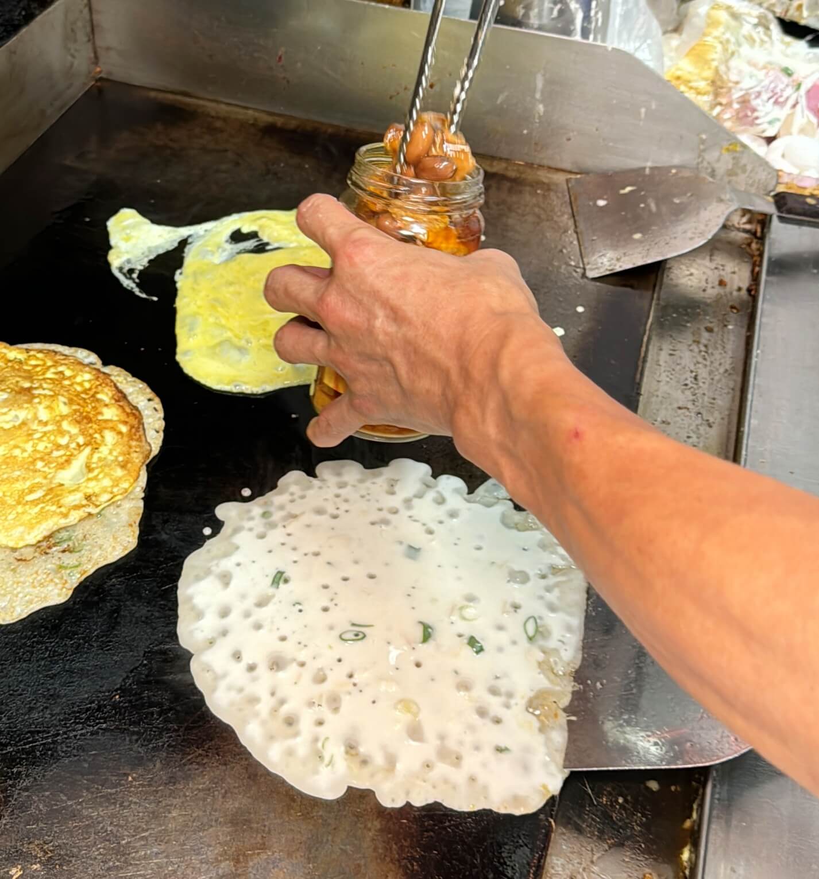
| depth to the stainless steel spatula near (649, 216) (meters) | 0.848 |
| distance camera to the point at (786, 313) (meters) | 0.783 |
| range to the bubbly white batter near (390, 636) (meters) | 0.604 |
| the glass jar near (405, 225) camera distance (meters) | 0.613 |
